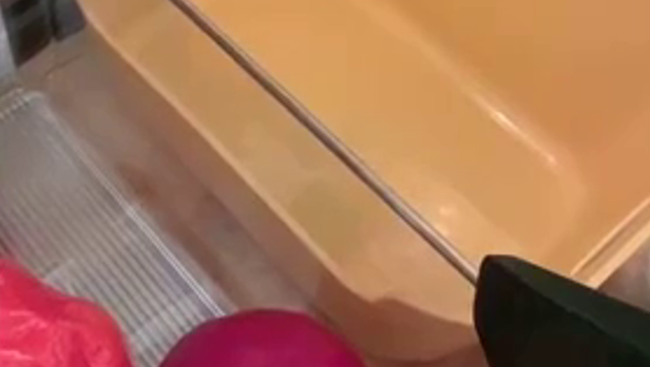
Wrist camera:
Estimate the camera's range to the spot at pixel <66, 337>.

182 millimeters.

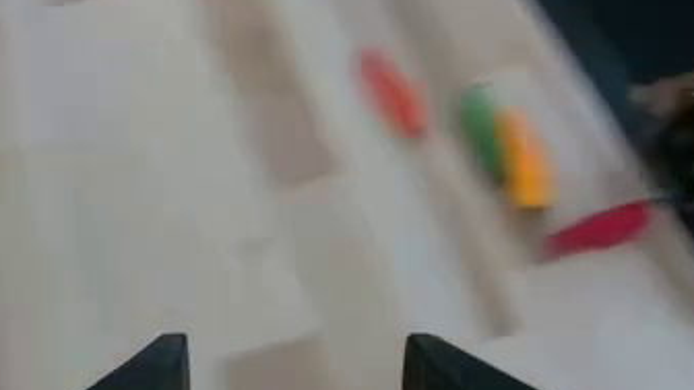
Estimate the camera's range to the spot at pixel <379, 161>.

345 millimeters.

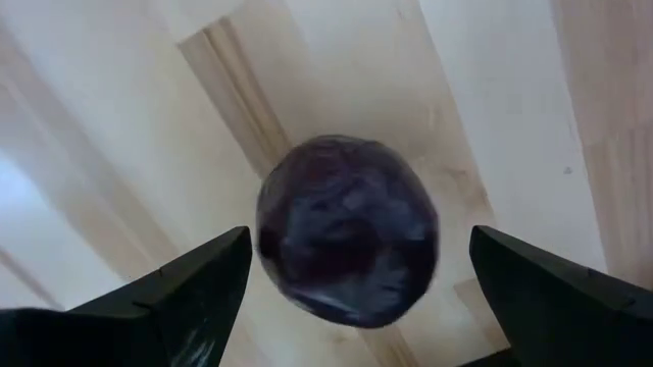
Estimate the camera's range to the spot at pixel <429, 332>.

181 millimeters.

